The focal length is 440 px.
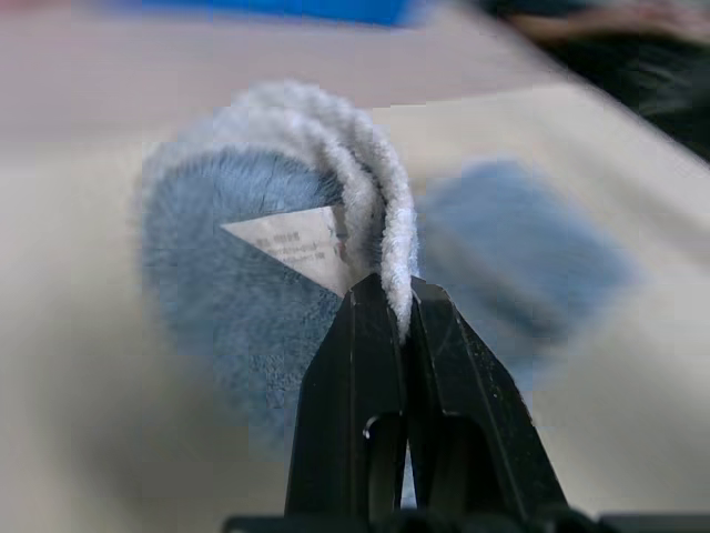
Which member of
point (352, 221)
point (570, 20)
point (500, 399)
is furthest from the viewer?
point (570, 20)

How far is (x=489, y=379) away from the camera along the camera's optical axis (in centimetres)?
6.6

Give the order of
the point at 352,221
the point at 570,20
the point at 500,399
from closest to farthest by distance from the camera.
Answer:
the point at 500,399 → the point at 352,221 → the point at 570,20

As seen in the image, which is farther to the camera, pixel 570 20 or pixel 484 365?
pixel 570 20

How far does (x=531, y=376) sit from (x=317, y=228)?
16.5 centimetres

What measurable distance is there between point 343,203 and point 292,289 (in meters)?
0.024

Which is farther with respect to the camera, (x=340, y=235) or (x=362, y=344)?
(x=340, y=235)

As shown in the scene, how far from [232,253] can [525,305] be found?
0.190 meters

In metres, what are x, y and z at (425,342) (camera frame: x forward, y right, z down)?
(0.070, 0.011, 0.012)

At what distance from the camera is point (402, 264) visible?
8.4cm

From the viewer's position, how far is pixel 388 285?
8.1 centimetres

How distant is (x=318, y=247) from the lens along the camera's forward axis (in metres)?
0.102

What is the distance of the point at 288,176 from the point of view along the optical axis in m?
0.113

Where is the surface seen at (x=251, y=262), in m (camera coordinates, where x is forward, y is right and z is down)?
(0.111, -0.026, -0.001)

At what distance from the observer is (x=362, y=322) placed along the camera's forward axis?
73 mm

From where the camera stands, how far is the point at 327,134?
0.366ft

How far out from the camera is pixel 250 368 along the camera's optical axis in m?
0.114

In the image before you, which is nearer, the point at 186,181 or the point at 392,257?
the point at 392,257

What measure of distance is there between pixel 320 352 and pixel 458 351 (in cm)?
2.2

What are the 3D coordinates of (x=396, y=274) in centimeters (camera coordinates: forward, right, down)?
(8.2, 0.8, 0.1)

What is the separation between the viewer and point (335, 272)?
0.330 ft

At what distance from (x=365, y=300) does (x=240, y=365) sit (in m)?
0.053
